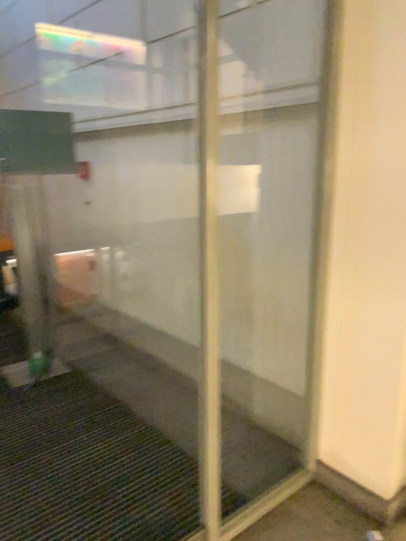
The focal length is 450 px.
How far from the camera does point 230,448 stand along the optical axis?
2.40 meters

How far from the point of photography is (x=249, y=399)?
8.92 feet

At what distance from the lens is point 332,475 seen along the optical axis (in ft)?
6.84

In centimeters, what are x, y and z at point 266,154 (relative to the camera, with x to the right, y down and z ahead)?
(33, -57, 233)

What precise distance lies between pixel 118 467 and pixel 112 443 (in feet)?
0.66

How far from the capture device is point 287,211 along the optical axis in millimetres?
2275

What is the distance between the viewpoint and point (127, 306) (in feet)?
12.3

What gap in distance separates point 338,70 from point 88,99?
98.3 inches

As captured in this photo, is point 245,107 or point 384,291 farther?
point 245,107

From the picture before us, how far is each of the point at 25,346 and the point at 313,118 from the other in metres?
2.91

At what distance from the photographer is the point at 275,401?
255 centimetres

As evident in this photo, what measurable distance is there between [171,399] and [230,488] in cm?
86

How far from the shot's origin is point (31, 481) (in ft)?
7.08

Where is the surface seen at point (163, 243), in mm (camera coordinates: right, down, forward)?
(-278, -152, 3191)

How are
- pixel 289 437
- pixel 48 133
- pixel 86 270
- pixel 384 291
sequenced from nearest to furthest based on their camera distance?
pixel 384 291, pixel 289 437, pixel 48 133, pixel 86 270

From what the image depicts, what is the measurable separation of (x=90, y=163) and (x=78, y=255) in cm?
98

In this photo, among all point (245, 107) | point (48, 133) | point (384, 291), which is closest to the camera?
point (384, 291)

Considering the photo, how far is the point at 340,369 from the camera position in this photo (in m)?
2.01

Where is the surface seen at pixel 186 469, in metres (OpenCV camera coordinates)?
(-0.08, 1.01, 2.22)

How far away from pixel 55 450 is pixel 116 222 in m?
1.86

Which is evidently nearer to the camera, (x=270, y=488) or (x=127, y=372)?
(x=270, y=488)

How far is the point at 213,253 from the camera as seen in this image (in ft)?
4.97
